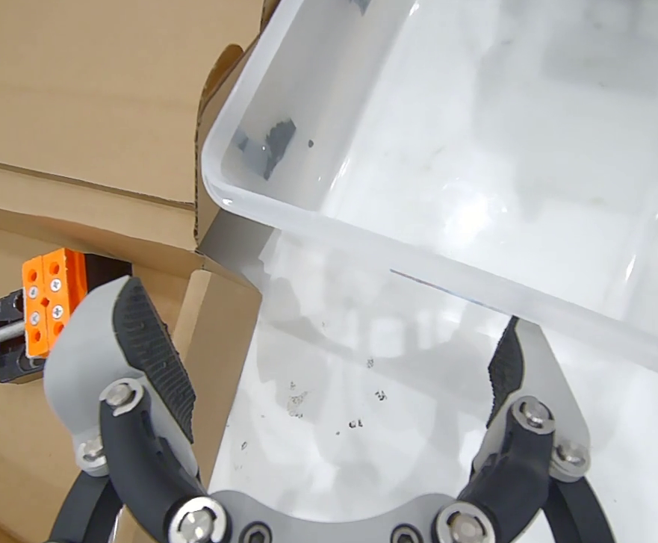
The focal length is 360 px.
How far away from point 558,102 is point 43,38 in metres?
0.337

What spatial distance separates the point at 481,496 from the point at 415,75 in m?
0.230

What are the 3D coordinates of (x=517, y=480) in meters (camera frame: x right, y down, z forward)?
(0.037, 0.041, 0.068)

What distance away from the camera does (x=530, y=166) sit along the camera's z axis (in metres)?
0.200

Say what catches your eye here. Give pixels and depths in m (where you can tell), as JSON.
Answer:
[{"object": "bin floor", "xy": [600, 14], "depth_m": 0.212}, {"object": "clear plastic bin", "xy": [461, 287]}]

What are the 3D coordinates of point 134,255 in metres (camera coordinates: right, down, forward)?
(-0.113, -0.010, 0.206)

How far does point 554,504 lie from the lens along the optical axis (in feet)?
0.246

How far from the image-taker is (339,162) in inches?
8.69

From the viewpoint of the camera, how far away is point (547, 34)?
215mm

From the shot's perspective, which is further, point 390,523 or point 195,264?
point 195,264

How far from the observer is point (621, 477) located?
16.0 centimetres

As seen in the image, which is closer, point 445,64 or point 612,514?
point 612,514

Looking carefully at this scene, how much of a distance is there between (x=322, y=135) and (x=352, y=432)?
165 mm

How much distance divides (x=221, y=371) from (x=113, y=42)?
0.706 ft

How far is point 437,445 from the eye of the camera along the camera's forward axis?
0.593ft

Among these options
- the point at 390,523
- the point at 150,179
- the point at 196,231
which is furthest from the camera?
the point at 150,179

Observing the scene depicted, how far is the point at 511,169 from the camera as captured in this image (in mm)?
202

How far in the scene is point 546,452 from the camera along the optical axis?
7.1cm
